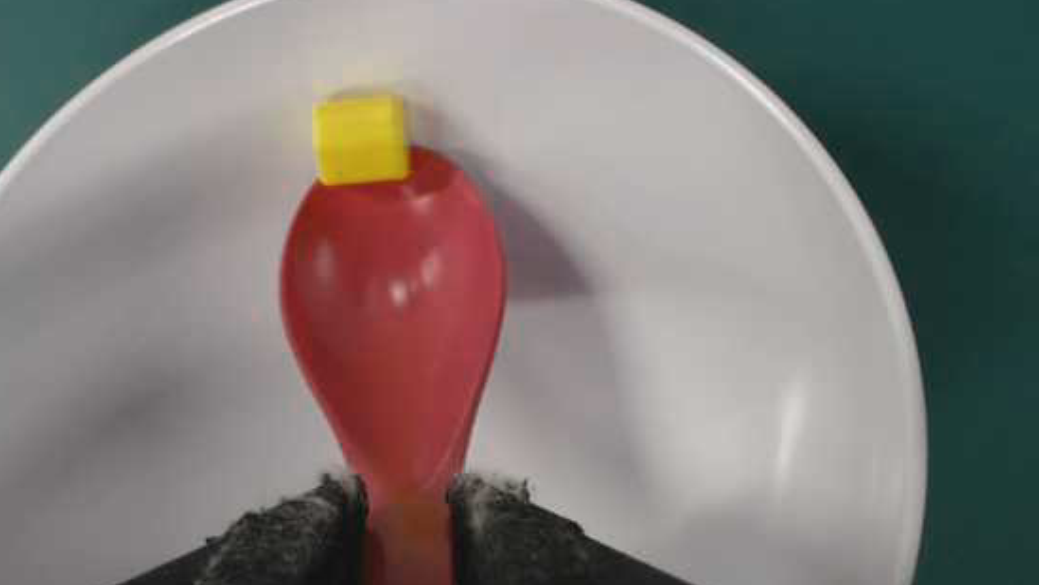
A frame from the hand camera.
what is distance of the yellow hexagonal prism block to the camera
7.7 inches
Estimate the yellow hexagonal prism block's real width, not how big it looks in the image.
0.6 inches
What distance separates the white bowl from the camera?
8.1 inches
